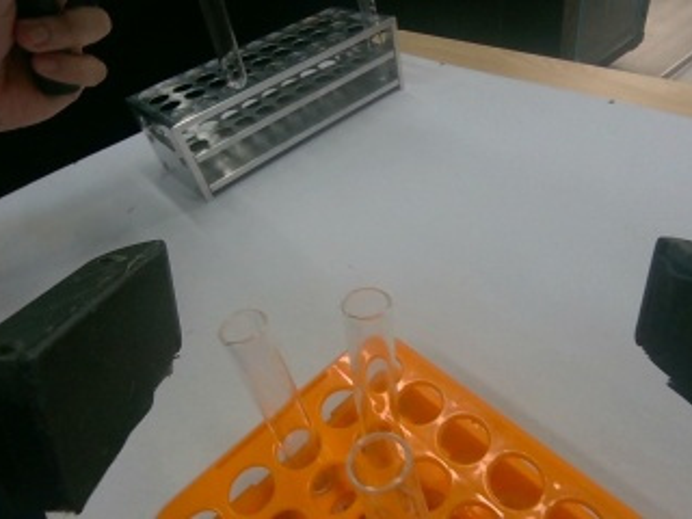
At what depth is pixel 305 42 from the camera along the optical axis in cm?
45.3

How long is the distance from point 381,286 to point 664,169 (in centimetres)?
22.4

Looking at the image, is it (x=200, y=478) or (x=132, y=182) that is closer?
(x=200, y=478)

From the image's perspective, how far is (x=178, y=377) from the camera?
283 millimetres

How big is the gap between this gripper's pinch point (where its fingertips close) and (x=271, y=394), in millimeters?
72

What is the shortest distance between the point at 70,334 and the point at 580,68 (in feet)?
1.87

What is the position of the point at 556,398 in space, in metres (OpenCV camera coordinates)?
(0.103, 0.068, 0.222)

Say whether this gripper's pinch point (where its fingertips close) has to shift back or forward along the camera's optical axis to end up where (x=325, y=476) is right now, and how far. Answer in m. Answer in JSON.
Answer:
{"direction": "forward", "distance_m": 0.063}

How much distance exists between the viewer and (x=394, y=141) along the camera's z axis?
427 mm

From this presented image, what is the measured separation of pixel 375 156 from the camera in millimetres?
415

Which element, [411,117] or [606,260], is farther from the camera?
[411,117]

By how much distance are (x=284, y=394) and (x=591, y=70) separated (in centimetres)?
50.6

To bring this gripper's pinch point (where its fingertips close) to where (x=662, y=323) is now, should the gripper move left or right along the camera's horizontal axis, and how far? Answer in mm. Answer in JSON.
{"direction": "right", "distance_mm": 38}

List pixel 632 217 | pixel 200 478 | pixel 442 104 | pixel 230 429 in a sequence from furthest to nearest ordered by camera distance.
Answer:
pixel 442 104 > pixel 632 217 > pixel 230 429 > pixel 200 478

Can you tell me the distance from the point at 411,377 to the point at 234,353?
0.266 feet

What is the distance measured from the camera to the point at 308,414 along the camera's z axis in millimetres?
192

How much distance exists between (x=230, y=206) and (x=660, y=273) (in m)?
0.36

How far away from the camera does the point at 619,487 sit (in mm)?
188

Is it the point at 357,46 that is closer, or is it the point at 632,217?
the point at 632,217

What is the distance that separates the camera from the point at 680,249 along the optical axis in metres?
0.07

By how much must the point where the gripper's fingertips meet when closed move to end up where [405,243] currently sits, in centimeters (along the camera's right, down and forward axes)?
(2.6, -1.8, 21.4)

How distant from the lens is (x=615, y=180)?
0.33 meters

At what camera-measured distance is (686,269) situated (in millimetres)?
70

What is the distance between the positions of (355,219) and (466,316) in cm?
12.5

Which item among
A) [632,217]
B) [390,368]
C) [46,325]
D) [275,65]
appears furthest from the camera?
[275,65]

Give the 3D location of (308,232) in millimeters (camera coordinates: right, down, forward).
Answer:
(-28, -20, 357)

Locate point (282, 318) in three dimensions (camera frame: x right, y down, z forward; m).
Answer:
(-0.040, 0.037, 0.299)
